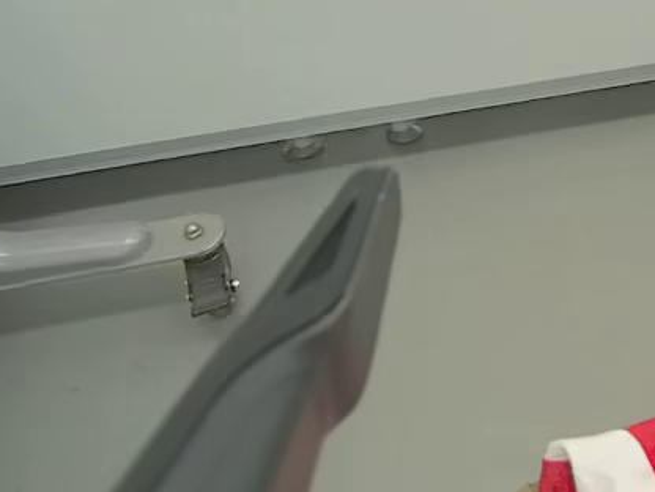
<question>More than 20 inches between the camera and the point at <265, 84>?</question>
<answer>Yes.</answer>
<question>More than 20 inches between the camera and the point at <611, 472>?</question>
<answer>No.</answer>
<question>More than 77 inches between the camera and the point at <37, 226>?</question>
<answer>No.</answer>
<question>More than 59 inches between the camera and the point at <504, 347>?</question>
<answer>No.</answer>
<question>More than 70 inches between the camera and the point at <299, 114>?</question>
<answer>No.</answer>
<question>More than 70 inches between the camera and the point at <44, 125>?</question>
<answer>No.</answer>
